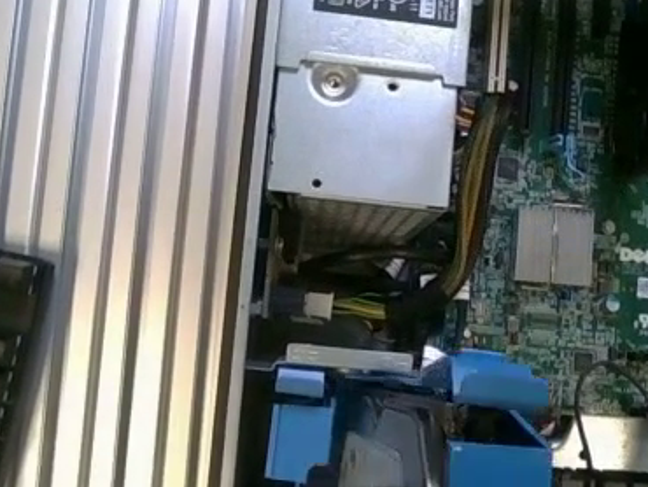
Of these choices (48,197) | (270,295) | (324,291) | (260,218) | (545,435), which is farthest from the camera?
(48,197)

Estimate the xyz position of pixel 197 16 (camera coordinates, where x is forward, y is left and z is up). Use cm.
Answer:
(41.7, 7.4, 13.3)

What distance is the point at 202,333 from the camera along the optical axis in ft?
1.311

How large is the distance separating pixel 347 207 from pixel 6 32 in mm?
275

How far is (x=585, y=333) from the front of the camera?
0.380m

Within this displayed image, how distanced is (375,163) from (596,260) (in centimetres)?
20.5

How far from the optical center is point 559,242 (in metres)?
0.375

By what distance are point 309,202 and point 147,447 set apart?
219 millimetres

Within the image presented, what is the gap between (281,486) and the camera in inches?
9.77

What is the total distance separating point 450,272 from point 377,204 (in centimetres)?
8.7

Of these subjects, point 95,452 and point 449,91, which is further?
point 95,452

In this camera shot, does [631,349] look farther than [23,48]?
No

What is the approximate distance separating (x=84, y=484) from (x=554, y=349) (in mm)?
275

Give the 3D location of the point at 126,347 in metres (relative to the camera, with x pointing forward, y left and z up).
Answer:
(0.398, 0.111, -0.059)

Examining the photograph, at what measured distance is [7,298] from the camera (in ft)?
1.219

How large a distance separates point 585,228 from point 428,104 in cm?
18.0

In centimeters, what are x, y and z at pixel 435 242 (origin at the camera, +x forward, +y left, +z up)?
(32.0, -5.2, 0.0)

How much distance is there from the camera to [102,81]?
41.2 cm

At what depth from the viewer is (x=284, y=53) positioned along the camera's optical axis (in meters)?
0.241

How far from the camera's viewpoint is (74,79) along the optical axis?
411mm

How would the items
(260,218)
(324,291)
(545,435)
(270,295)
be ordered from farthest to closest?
1. (545,435)
2. (324,291)
3. (270,295)
4. (260,218)

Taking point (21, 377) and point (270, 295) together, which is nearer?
point (270, 295)

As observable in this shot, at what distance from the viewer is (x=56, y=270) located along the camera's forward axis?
0.401 meters
